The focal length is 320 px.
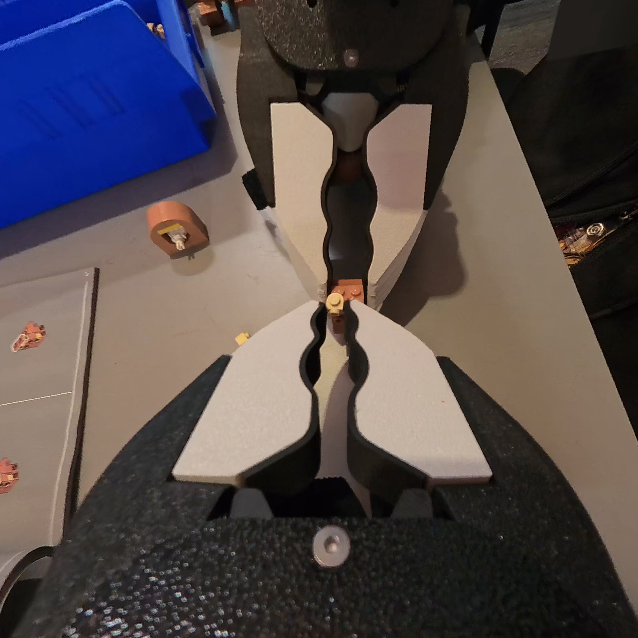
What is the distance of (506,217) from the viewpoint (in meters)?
0.208

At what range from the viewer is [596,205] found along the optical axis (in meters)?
0.209

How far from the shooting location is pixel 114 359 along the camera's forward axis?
0.225m

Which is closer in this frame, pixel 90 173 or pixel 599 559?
pixel 599 559

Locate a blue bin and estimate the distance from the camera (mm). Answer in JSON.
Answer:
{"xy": [61, 96], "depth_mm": 209}

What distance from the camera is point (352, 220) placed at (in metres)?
0.229

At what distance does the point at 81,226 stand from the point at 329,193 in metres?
0.205

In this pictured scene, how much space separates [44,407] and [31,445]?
0.077ft

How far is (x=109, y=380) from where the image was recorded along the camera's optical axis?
221mm

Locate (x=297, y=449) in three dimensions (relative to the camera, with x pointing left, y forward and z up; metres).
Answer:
(0.004, 0.067, -0.028)

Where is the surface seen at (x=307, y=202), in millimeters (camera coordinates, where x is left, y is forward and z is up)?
(4, 145, 52)

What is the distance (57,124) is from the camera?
223 millimetres

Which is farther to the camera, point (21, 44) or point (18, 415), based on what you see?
point (18, 415)

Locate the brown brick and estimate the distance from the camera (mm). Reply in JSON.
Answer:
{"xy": [352, 290], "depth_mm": 154}

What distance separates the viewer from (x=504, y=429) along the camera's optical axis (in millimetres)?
69

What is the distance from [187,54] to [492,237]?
0.821ft

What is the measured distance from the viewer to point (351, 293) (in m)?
0.155

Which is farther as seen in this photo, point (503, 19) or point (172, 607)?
point (503, 19)

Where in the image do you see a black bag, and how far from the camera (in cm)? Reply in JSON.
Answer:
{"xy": [632, 158], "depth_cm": 18.9}

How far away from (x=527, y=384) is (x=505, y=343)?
25 millimetres
